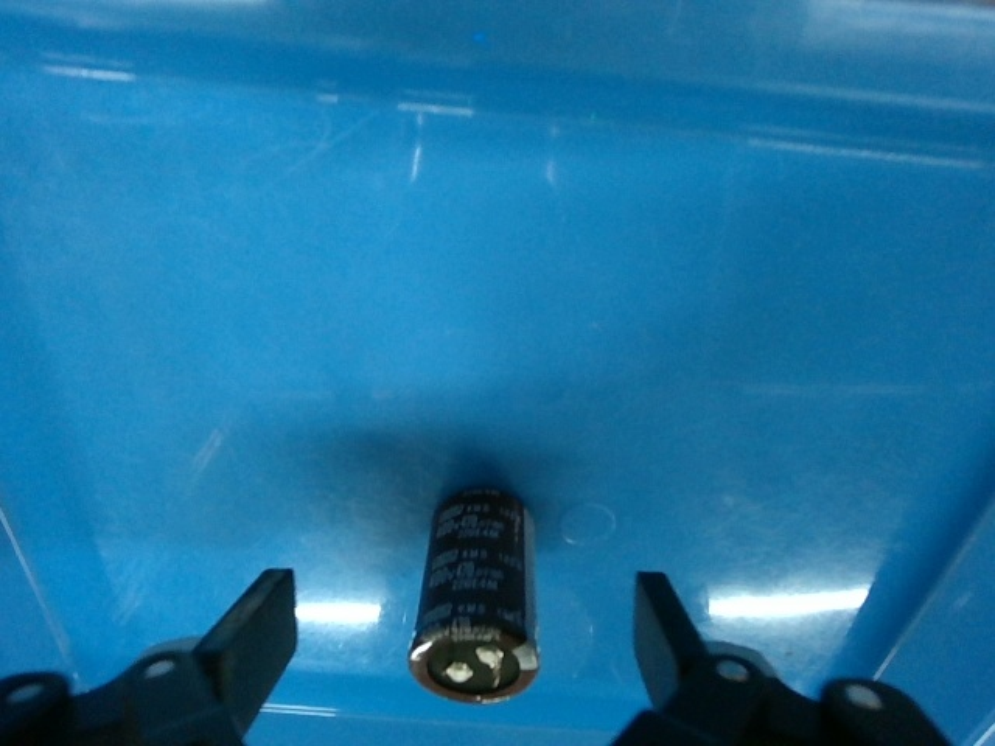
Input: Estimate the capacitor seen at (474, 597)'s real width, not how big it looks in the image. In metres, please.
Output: 0.028 m
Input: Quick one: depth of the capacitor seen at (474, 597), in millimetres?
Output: 138 mm
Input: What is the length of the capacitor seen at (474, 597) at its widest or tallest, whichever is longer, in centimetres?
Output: 5.3 cm
